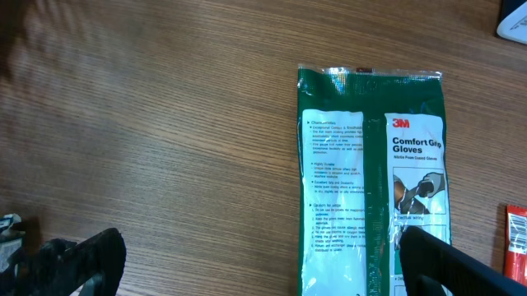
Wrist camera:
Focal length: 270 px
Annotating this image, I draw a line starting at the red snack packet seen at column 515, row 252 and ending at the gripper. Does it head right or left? left
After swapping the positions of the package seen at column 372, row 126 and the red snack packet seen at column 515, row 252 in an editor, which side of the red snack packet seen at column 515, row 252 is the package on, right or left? right
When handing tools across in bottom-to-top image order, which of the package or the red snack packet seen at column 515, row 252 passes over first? the red snack packet
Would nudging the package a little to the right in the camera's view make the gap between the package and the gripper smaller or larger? larger
